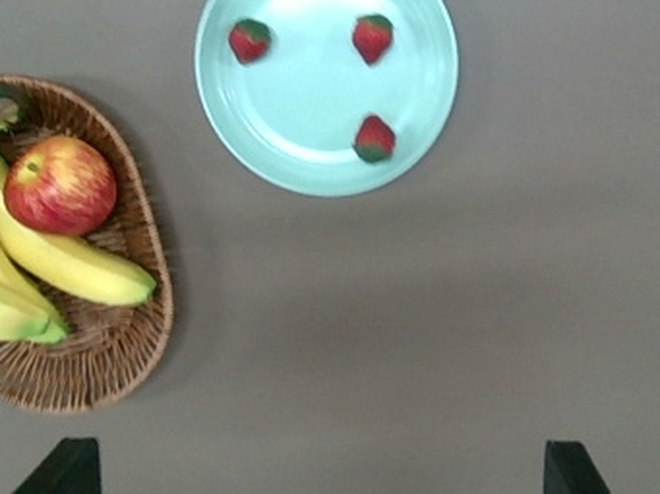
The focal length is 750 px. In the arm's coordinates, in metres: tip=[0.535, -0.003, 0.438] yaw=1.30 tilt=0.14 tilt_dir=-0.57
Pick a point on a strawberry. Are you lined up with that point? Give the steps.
Strawberry: pixel (372, 33)
Going straight down, the gripper lands at: (380, 135)
Error right in the picture ≈ -0.004 m
Error up in the picture ≈ 0.076 m
Picture right, in the arm's axes = (cos(yaw), sin(yaw)) = (cos(1.30), sin(1.30)) = (0.267, 0.964)
Picture up, in the arm's axes = (-sin(yaw), cos(yaw)) = (-0.964, 0.267)
Move = error right * picture right + error up * picture up = -0.004 * (0.267, 0.964) + 0.076 * (-0.964, 0.267) = (-0.074, 0.016) m
Goal = tip + move = (0.535, -0.003) + (-0.074, 0.016) = (0.461, 0.013) m
Distance to move = sqrt((-0.074)^2 + 0.016^2) = 0.076 m
Lined up (within 0.02 m)? 0.076 >= 0.02, so no
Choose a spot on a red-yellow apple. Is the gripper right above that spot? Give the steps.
Red-yellow apple: pixel (59, 185)
Going straight down, the gripper lands at: (380, 135)
Error right in the picture ≈ -0.228 m
Error up in the picture ≈ -0.023 m
Picture right, in the arm's axes = (cos(yaw), sin(yaw)) = (cos(1.30), sin(1.30)) = (0.267, 0.964)
Picture up, in the arm's axes = (-sin(yaw), cos(yaw)) = (-0.964, 0.267)
Move = error right * picture right + error up * picture up = -0.228 * (0.267, 0.964) + (-0.023) * (-0.964, 0.267) = (-0.039, -0.226) m
Goal = tip + move = (0.535, -0.003) + (-0.039, -0.226) = (0.496, -0.229) m
Distance to move = sqrt((-0.039)^2 + (-0.226)^2) = 0.229 m
Lined up (within 0.02 m)? 0.229 >= 0.02, so no
